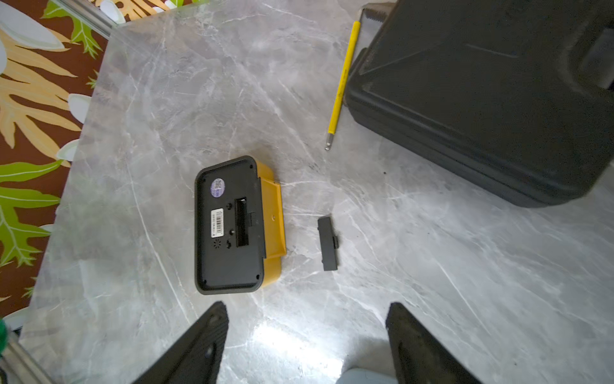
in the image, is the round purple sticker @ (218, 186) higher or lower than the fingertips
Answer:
Higher.
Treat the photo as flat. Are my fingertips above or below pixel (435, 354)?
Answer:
Above.
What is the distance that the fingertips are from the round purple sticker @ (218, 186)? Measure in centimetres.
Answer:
22.3 centimetres.
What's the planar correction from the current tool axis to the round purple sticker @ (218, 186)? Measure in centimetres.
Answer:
Left by 11.5 centimetres and down by 3.1 centimetres.
